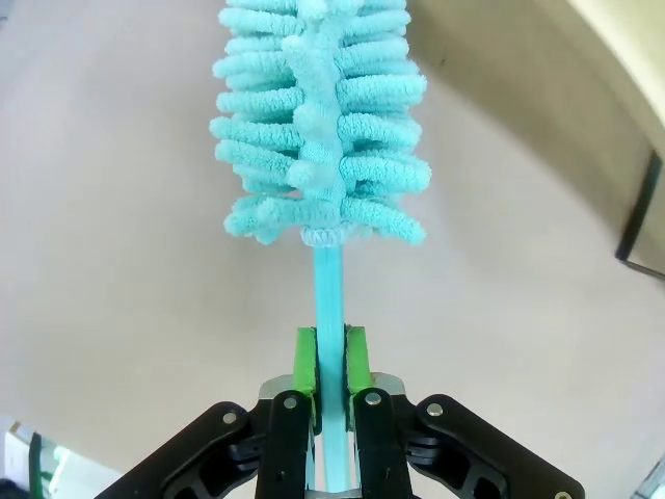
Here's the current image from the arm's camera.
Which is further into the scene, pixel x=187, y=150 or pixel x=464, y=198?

pixel x=464, y=198

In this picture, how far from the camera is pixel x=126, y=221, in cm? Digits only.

22.5

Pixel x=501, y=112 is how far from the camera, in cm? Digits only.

24.8

